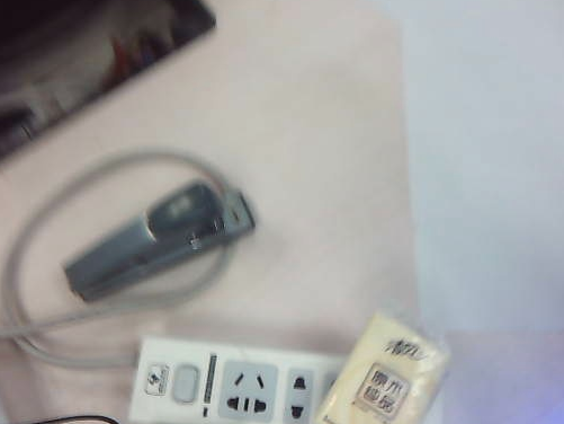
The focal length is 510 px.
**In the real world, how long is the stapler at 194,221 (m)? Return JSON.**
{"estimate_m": 0.132}

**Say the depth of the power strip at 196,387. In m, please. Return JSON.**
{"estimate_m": 0.323}

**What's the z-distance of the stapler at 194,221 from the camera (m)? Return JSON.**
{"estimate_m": 0.329}

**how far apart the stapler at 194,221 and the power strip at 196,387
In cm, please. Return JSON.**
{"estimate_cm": 10.5}

